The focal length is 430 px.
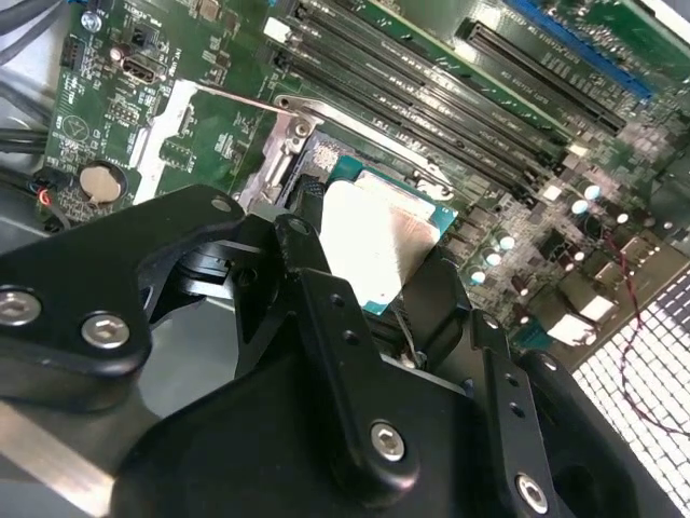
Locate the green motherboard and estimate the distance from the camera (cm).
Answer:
(129,43), 18.6 cm

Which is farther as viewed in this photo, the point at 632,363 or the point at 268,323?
the point at 632,363

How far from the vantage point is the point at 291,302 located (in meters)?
0.09

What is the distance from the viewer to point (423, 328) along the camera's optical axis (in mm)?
135

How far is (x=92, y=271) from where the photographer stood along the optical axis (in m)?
0.07

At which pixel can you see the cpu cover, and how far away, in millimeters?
[356,127], 207 millimeters

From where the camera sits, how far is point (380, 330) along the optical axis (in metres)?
0.27

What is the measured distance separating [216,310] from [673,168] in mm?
258

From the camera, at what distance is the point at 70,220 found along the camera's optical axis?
23.2 cm

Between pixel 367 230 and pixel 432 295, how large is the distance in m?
0.03

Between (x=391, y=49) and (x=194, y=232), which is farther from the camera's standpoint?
(x=391, y=49)

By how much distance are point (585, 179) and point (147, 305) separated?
0.22 metres

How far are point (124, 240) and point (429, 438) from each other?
0.07 metres

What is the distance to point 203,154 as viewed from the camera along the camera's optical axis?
214 mm

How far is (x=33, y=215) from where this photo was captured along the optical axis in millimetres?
232

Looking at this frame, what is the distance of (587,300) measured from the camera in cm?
23.5

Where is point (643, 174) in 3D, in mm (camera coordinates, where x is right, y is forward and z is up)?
(158, 223, 44)

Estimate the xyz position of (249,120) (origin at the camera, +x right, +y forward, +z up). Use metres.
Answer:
(-0.045, 0.206, 0.066)

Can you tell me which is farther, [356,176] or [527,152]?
[527,152]
